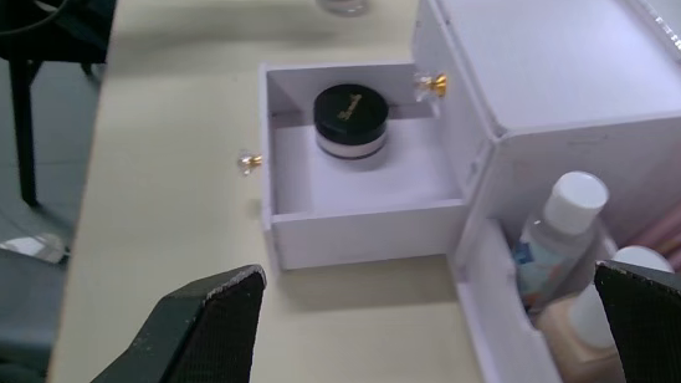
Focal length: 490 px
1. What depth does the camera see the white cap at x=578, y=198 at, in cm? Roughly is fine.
21 cm.
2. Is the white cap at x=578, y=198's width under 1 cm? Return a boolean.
False
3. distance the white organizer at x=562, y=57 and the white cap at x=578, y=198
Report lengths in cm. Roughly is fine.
10 cm.
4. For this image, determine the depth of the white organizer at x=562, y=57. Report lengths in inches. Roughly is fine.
11 in.
